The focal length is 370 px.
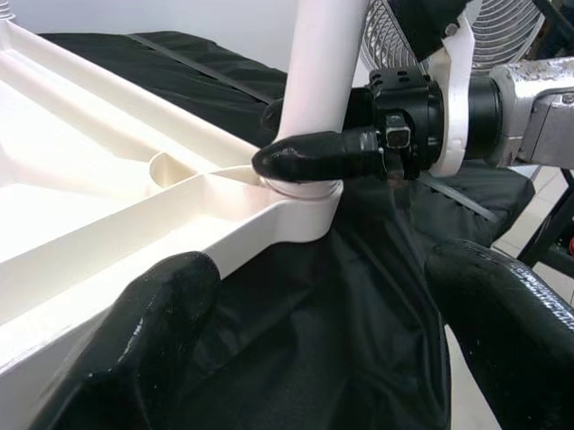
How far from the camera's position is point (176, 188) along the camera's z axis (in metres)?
0.192

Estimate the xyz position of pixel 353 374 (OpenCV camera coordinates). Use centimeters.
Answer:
(3.0, 7.1, 16.2)

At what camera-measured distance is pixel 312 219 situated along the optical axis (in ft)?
0.710

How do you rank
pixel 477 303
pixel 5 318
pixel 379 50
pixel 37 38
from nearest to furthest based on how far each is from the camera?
pixel 477 303, pixel 5 318, pixel 37 38, pixel 379 50

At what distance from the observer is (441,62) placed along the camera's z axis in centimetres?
17.2

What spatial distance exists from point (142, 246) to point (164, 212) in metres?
0.021

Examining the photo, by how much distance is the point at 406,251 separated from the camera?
0.231 meters

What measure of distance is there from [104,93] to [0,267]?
0.589 feet

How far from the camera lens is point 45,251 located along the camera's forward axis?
0.465 ft

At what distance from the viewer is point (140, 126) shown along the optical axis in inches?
10.01

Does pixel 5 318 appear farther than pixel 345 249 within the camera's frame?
No

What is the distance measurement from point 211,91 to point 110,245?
25.8 centimetres

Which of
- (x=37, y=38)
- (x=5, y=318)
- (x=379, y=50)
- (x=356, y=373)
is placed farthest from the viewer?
(x=379, y=50)

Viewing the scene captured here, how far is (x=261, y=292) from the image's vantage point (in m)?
0.192

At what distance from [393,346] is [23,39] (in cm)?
36.8

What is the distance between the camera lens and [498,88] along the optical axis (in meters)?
0.186

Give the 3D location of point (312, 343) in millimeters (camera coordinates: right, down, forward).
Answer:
(12, 60, 171)

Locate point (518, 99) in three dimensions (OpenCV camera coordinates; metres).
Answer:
(0.113, -0.056, 0.177)

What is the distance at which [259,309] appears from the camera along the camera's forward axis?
18.3 centimetres

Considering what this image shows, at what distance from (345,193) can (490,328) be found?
205 millimetres

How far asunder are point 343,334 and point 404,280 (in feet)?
0.190

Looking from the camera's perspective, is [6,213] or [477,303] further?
[6,213]
